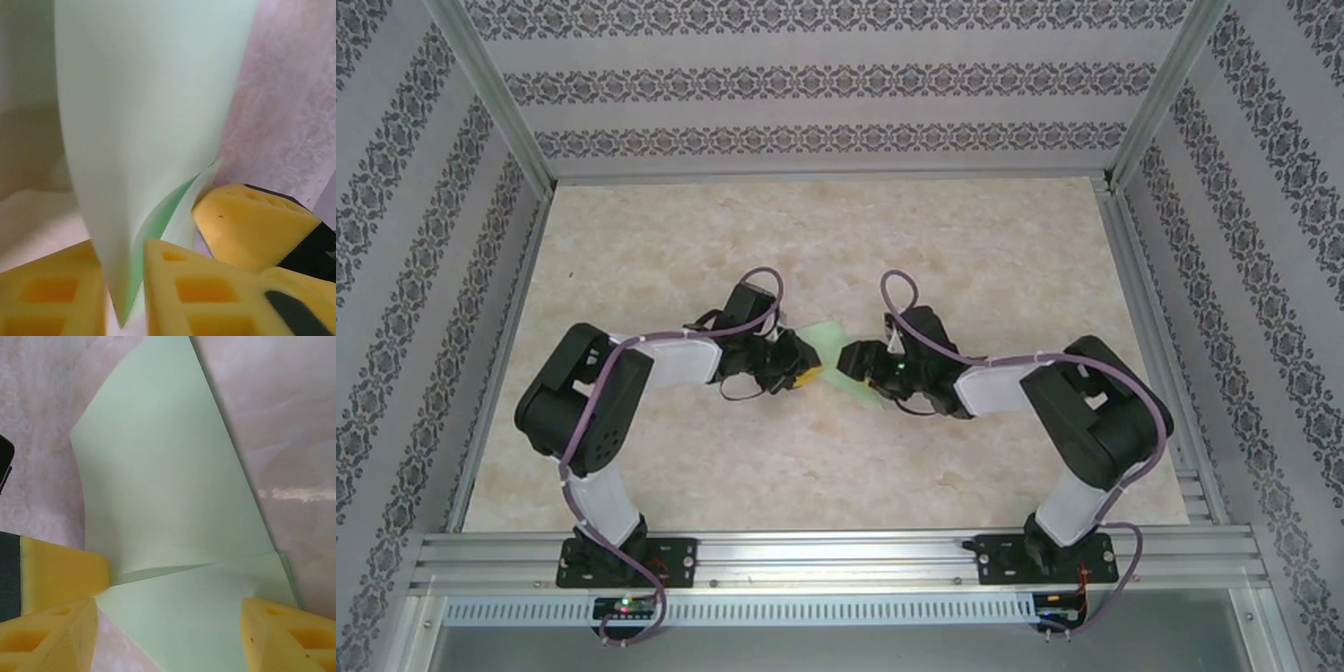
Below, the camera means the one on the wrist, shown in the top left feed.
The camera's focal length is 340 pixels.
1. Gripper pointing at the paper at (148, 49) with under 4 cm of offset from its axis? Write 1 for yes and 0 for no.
0
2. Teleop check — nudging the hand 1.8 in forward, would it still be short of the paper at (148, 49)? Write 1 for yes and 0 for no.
0
